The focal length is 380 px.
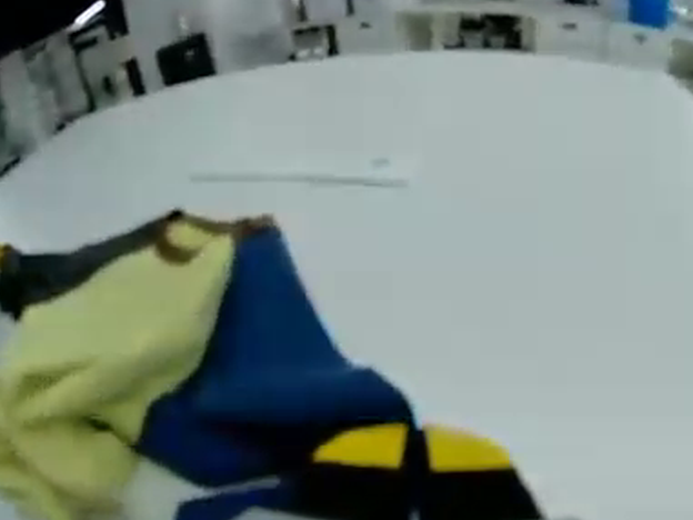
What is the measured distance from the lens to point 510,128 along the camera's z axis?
40.6 centimetres

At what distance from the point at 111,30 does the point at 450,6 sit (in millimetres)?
2801

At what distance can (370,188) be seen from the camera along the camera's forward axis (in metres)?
0.36

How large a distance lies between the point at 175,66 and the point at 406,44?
1610 mm

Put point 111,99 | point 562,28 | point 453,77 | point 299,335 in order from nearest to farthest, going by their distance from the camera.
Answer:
point 299,335
point 453,77
point 562,28
point 111,99

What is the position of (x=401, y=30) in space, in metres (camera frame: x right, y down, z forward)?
(0.278, -1.360, 1.950)

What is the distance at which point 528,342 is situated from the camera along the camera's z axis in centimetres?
19.7

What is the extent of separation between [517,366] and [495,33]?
486.9 centimetres

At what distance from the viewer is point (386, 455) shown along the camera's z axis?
0.09m

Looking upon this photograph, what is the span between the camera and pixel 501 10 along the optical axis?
176.1cm

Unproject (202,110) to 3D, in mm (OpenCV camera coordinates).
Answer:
(-331, -327, 766)

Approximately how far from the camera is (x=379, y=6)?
6.229ft

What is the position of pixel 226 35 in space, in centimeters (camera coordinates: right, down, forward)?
(-94.2, -161.2, 235.8)

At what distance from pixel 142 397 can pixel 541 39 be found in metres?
2.22

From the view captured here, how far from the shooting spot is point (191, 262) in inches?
11.95

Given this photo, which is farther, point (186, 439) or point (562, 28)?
point (562, 28)

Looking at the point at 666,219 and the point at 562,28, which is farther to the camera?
the point at 562,28

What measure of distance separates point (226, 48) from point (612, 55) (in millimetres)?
2521

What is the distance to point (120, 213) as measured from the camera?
44.7 cm

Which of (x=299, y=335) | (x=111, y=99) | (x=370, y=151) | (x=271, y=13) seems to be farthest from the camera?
(x=111, y=99)

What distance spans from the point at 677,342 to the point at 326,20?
2.47 metres

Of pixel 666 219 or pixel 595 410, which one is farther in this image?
pixel 666 219

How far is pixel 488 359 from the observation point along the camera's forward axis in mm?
196
